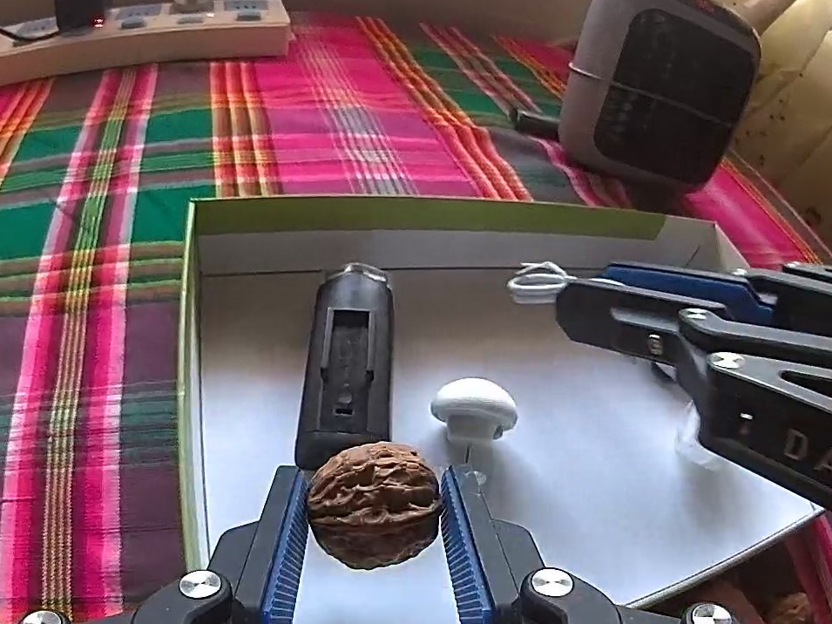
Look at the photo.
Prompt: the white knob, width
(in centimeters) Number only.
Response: 2.1

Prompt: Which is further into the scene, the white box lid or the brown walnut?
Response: white box lid

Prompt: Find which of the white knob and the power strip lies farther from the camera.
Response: power strip

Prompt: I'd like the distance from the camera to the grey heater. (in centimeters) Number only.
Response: 24.5

